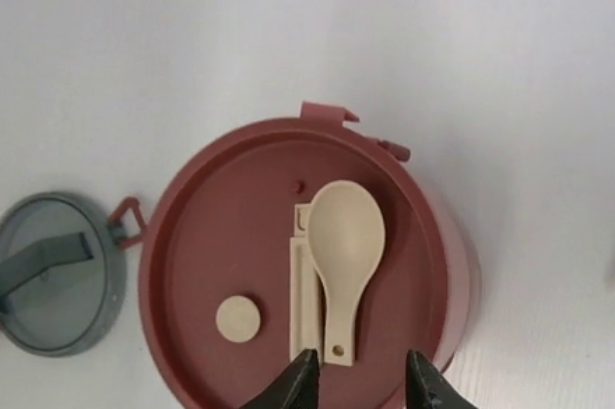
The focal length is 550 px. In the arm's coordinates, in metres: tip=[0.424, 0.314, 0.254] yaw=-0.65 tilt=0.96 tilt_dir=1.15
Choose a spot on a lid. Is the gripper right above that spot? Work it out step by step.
Lid: at (53, 284)
Going straight down, the gripper lands at: (417, 341)
Offset right in the picture ≈ -0.345 m
Offset up in the picture ≈ 0.031 m
Picture right, in the arm's axes = (cos(yaw), sin(yaw)) = (cos(-0.65), sin(-0.65)) = (0.796, -0.605)
Picture up, in the arm's axes = (-sin(yaw), cos(yaw)) = (0.605, 0.796)
Move = offset right × picture right + offset up × picture up = -0.345 × (0.796, -0.605) + 0.031 × (0.605, 0.796) = (-0.256, 0.233) m
Goal = tip + move = (0.424, 0.314) + (-0.256, 0.233) = (0.168, 0.547) m
Distance to move = √((-0.256)² + 0.233²) = 0.346 m
Lined up (within 0.02 m)? 0.346 ≥ 0.02, so no
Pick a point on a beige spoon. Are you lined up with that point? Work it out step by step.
Beige spoon: at (345, 225)
Going straight down, the gripper lands at: (417, 341)
Offset right in the picture ≈ -0.027 m
Offset up in the picture ≈ 0.046 m
Picture right, in the arm's axes = (cos(yaw), sin(yaw)) = (cos(-0.65), sin(-0.65)) = (0.796, -0.605)
Picture up, in the arm's axes = (-sin(yaw), cos(yaw)) = (0.605, 0.796)
Move = offset right × picture right + offset up × picture up = -0.027 × (0.796, -0.605) + 0.046 × (0.605, 0.796) = (0.006, 0.053) m
Goal = tip + move = (0.424, 0.314) + (0.006, 0.053) = (0.430, 0.367) m
Distance to move = √(0.006² + 0.053²) = 0.053 m
Lined up (within 0.02 m)? 0.053 ≥ 0.02, so no
